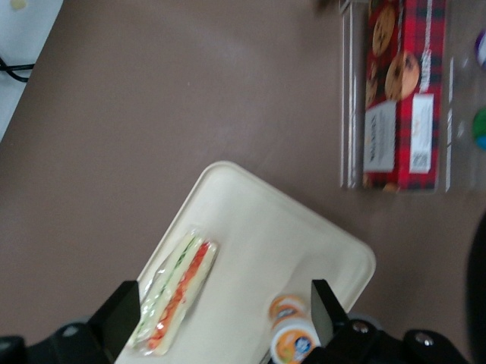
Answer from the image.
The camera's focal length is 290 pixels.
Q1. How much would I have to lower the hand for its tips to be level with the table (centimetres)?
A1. The drop is 24.5 cm.

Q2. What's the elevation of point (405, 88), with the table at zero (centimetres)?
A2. It's 11.4 cm up.

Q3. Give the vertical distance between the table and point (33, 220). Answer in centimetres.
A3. Its height is 0.0 cm.

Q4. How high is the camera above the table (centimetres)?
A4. The camera is at 39.7 cm.

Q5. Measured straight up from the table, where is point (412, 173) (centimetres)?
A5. It's 11.3 cm up.

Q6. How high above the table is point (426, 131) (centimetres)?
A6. It's 11.3 cm up.

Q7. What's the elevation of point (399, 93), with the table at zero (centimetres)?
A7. It's 10.9 cm up.

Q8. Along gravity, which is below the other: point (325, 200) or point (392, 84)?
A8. It's point (325, 200).

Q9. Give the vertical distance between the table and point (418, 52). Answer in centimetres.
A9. Its height is 11.4 cm.

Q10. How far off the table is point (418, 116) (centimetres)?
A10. It's 11.4 cm up.

